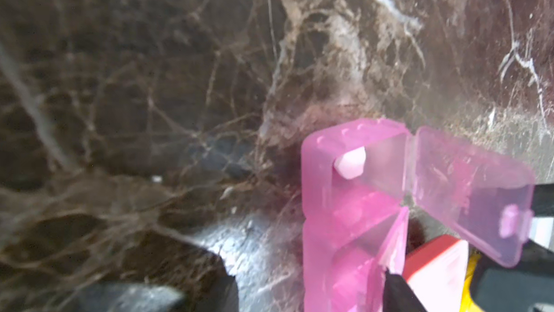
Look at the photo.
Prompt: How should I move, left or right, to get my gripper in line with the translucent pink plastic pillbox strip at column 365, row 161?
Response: right

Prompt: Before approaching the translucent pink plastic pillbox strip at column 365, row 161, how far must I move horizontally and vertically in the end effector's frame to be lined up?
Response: right: 2.0 cm and up: 2.7 cm

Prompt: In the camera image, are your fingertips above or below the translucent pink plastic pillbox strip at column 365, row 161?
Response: below

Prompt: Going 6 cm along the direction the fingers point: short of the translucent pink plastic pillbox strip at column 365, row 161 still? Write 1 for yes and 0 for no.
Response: 0

